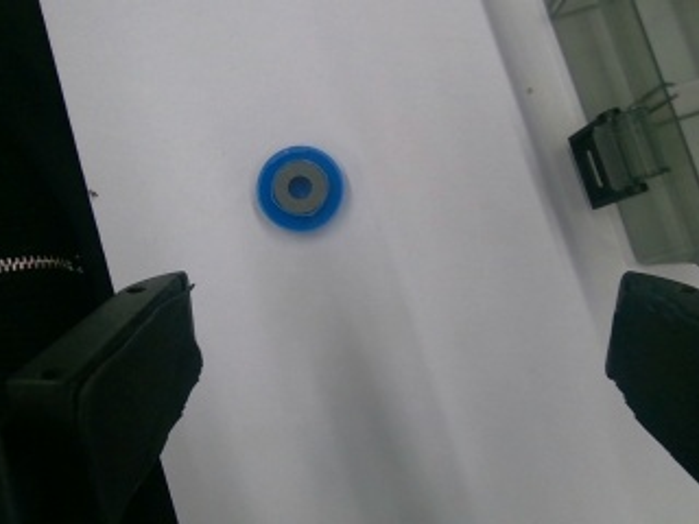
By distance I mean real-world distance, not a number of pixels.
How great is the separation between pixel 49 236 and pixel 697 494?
273 millimetres

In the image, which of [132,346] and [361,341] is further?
[361,341]

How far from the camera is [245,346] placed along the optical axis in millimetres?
163

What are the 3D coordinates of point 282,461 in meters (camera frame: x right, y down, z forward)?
(-0.022, 0.067, 0.160)

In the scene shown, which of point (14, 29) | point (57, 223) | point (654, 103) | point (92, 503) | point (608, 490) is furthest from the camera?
point (14, 29)

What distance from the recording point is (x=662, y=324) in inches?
2.82

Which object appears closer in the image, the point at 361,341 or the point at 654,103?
the point at 654,103

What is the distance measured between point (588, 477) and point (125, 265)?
17.5 centimetres

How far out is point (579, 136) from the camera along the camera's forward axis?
0.508 feet

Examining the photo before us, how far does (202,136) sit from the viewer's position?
6.62 inches

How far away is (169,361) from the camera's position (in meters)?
0.083

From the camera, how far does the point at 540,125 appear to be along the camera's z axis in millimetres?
168

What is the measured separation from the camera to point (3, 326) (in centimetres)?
19.5

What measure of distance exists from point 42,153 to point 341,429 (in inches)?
7.35

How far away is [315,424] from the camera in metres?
0.161

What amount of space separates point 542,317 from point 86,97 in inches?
7.03

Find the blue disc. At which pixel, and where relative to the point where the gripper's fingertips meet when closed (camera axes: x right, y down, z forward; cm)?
(300, 188), offset (-2.7, -3.1, 4.9)

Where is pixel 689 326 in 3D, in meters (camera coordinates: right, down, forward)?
(0.049, 0.009, 0.067)
